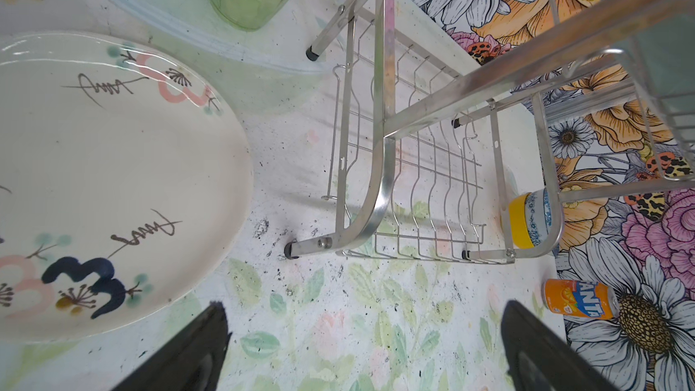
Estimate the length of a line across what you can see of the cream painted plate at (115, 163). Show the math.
Physical size ≈ 19.6 cm
Edges: (115, 38), (115, 327)
Apparent size = 327 - 38 = 289 px
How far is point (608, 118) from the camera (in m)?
0.758
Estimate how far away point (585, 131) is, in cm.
79.2
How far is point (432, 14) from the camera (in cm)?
61.6
